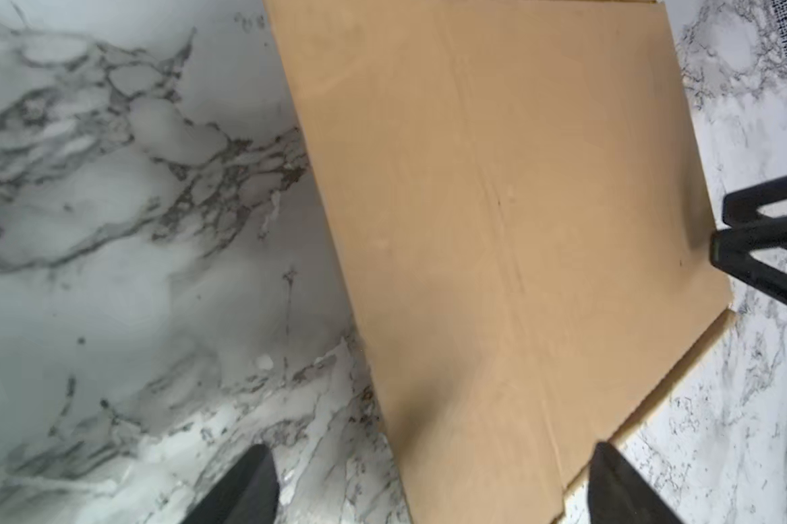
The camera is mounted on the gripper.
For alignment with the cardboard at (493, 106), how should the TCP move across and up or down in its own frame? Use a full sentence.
The alignment correction needed for the cardboard at (493, 106) in the tool frame is 2.0 cm right and 5.3 cm up.
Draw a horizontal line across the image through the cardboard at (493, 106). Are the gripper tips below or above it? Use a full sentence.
In the image, the gripper tips are below the cardboard at (493, 106).
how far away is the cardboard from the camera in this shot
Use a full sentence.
The distance from the camera to the cardboard is 13.3 cm.
